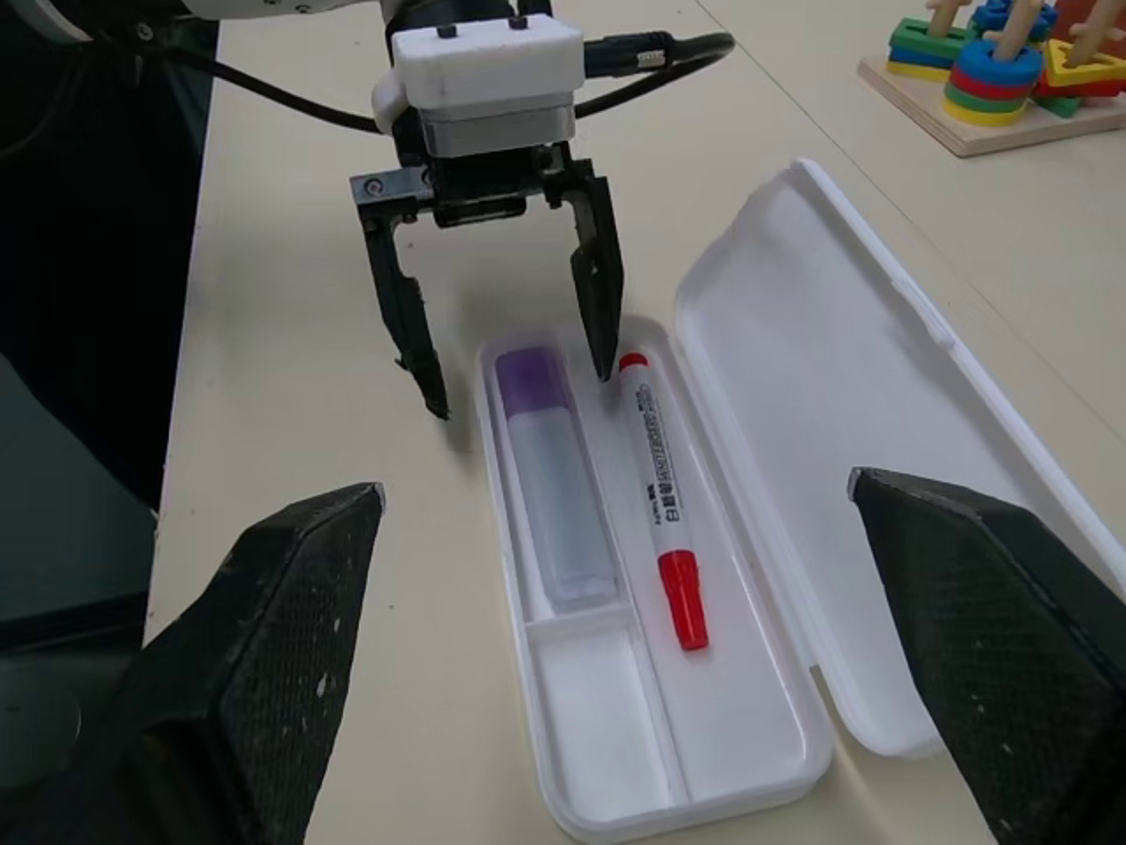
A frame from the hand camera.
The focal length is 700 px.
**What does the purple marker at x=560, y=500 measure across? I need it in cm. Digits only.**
2.6

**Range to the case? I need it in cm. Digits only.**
23.6

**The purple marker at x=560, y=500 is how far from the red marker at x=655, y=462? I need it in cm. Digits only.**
4.0

